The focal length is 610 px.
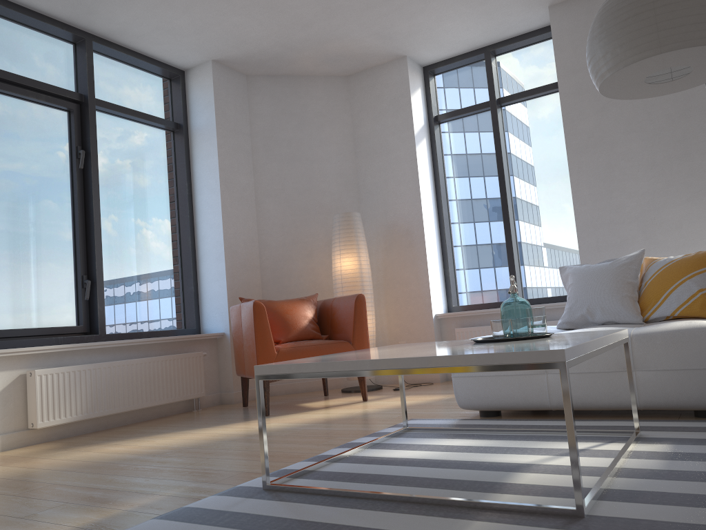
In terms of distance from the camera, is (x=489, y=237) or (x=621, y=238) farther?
(x=489, y=237)

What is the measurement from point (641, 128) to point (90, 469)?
429 centimetres

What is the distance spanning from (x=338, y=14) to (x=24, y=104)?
7.94ft

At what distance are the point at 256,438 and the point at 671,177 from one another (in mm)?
3446

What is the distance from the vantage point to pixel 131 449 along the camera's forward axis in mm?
3303

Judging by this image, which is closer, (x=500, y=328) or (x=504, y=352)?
(x=504, y=352)

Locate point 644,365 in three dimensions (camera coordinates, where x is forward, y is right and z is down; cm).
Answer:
(284, 136, 47)

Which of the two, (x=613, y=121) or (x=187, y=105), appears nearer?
(x=613, y=121)

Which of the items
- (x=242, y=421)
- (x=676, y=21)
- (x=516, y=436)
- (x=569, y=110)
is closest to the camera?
(x=676, y=21)

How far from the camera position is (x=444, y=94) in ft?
19.6

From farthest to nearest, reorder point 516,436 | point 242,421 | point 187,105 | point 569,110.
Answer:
1. point 187,105
2. point 569,110
3. point 242,421
4. point 516,436

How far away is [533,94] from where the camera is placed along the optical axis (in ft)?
17.8

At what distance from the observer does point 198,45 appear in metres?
5.13

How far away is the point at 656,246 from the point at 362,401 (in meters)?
2.44

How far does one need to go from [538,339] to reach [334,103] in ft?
13.8

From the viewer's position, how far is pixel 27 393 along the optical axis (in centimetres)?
379

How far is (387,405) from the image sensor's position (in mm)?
4182

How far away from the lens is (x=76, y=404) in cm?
396

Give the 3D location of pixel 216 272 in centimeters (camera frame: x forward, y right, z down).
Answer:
(528, -118, 6)

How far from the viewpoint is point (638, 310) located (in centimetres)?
345

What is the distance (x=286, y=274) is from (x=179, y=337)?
1238 mm

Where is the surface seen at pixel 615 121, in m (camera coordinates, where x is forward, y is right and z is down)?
(4.68, 2.01, -1.09)

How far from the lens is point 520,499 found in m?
1.78
